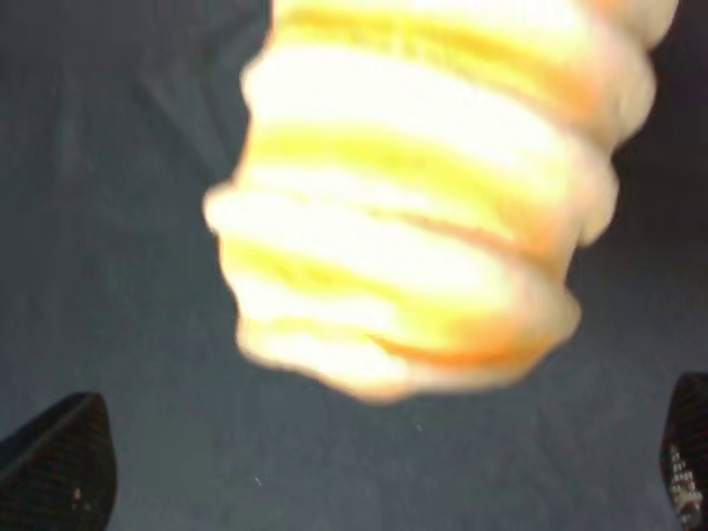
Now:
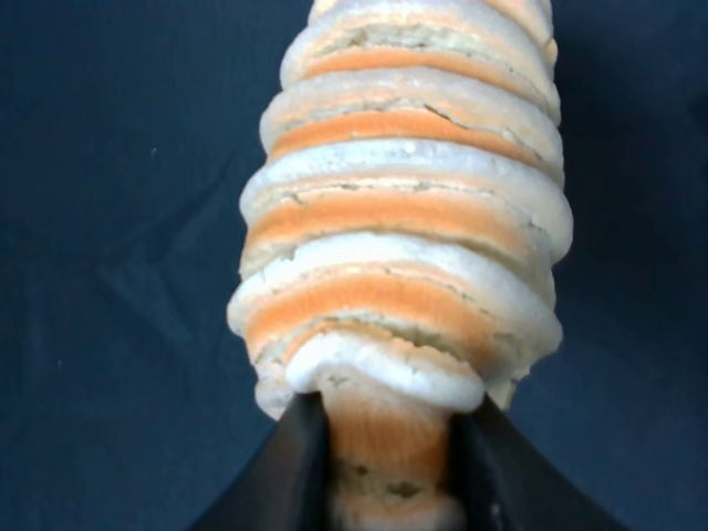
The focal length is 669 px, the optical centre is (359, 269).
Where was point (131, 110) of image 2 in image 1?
out of view
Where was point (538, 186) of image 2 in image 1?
moved
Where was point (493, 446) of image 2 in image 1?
on the gripper
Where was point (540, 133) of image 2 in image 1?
moved
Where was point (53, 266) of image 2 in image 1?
[95, 64]
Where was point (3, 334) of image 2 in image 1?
[40, 126]
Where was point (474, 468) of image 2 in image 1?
on the gripper
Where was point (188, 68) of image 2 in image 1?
out of view
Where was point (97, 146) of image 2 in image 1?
out of view
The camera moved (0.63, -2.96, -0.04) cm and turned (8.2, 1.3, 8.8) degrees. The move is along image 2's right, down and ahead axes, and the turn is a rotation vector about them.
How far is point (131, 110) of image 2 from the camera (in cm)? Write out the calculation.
In image 1: out of view, so can't triangulate
Depth ≈ 35.2 cm
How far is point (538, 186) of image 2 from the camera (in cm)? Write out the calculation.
In image 1: it moved, so can't triangulate
Depth ≈ 11.7 cm
